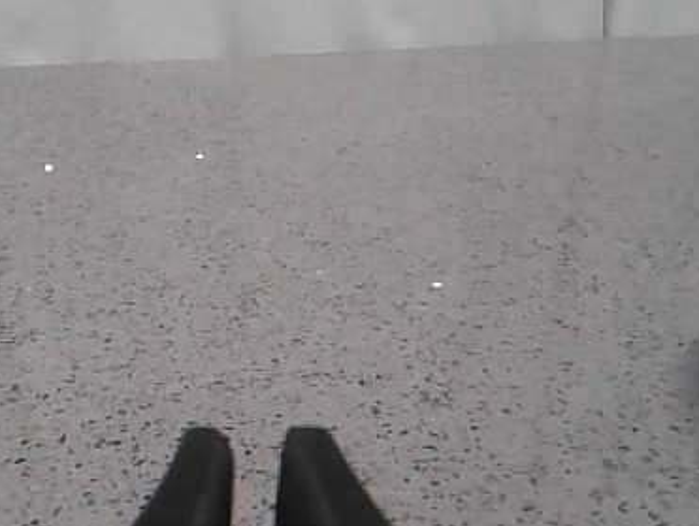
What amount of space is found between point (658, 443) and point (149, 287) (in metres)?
0.17

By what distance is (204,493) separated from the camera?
0.09 metres

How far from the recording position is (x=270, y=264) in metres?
0.35

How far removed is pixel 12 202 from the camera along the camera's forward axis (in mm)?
396

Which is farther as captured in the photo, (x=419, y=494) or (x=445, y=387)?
(x=445, y=387)

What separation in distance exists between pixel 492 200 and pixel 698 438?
16.1 centimetres

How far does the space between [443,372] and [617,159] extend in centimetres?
20.4

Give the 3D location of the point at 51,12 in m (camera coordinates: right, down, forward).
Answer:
(-0.191, -0.161, 0.578)

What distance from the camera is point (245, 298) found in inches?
12.71

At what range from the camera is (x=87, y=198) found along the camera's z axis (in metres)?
0.40

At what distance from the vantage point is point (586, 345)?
301 mm

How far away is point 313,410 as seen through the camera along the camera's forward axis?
0.27m

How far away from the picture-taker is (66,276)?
0.34 meters

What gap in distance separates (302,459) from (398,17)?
1.812ft

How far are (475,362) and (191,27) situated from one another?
15.39 inches

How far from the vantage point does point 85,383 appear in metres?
0.28

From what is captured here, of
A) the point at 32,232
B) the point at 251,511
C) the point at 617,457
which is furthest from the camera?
the point at 32,232

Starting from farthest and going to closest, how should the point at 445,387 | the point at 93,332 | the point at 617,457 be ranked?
the point at 93,332 → the point at 445,387 → the point at 617,457

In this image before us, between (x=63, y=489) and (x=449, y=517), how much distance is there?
0.10 m

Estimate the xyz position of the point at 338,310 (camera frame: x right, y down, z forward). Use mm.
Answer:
(-4, 16, 317)

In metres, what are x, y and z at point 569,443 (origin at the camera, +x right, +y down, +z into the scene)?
(0.058, 0.048, 0.256)

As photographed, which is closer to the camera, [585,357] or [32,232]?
[585,357]
